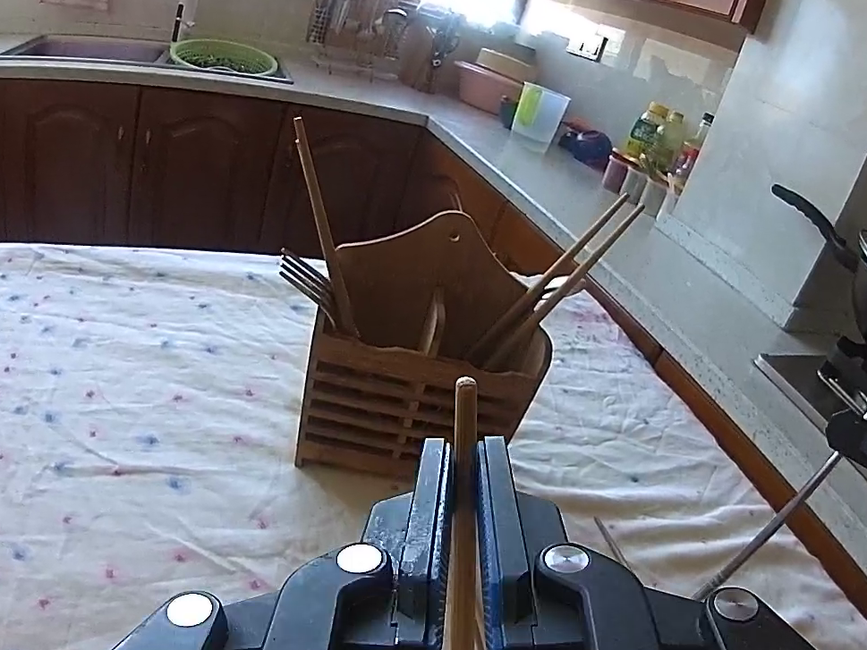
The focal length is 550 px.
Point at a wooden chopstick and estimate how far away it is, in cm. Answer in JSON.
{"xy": [466, 426], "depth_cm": 12.0}
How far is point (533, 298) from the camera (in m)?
0.377
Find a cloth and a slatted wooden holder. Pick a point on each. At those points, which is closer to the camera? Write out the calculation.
Cloth: at (83, 451), depth ≈ 30.3 cm
Slatted wooden holder: at (372, 402), depth ≈ 34.4 cm
Compare the depths: 30.3 < 34.4
Closer: cloth
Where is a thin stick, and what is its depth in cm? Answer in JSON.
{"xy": [531, 297], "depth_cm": 37.7}
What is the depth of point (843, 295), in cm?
80.2
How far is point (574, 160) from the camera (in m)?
1.419
